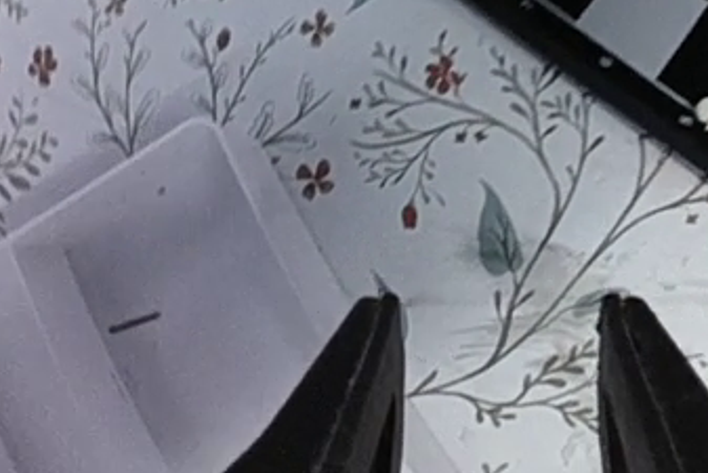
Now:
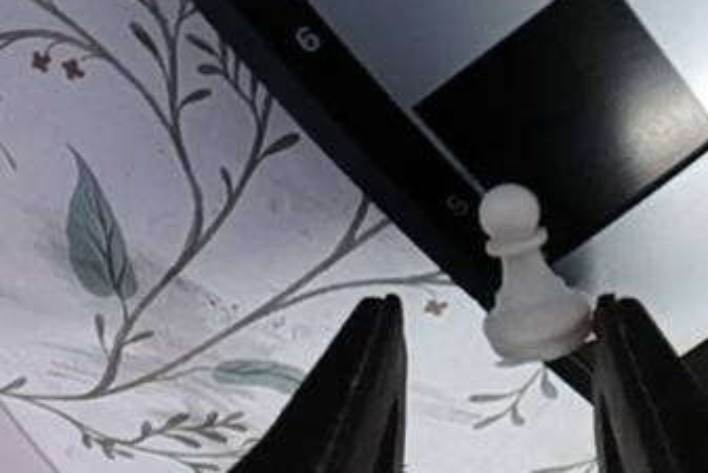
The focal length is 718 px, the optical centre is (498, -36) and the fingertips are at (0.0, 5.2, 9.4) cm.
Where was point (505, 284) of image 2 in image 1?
out of view
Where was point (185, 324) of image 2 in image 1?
[554, 277]
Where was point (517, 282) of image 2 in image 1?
out of view
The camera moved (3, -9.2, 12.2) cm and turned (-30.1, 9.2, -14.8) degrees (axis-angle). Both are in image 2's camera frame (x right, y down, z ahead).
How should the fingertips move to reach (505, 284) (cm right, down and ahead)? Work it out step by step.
In image 1: out of view, so can't triangulate
Depth: about 9.3 cm
Right of the camera: about 0.1 cm
Down from the camera: about 4.4 cm
Offset = (right, down, depth) - fingertips = (0.1, 4.4, 9.3) - (0.0, 5.2, 9.4) = (0.1, -0.8, -0.1) cm
If I closed now, would that point be between the fingertips? yes
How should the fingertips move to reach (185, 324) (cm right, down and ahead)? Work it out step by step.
In image 1: (554, 277)
Lens distortion: significant, but it mostly cancels in the depth
Without the rotation = (554, 277) rotated by (30.1, -9.2, 14.8) degrees = (409, -126)
Disparity in y = -126 - 324 = -450 px
Pixels from centre = -126 - (-36) = -90 px
Depth = (focal length * move down - pixels from centre * move ahead) / disparity = (718 * (-9.2) - (-90) * 12.2) / (-450) = (-6605.6 - (-1098)) / (-450) = -5507.6 / (-450) = 12.2 cm
Right of the camera: about -6.3 cm
Down from the camera: about 7.2 cm
Offset = (right, down, depth) - fingertips = (-6.3, 7.2, 12.2) - (0.0, 5.2, 9.4) = (-6.3, 2.0, 2.8) cm
If I closed now, would that point be between the fingertips? no
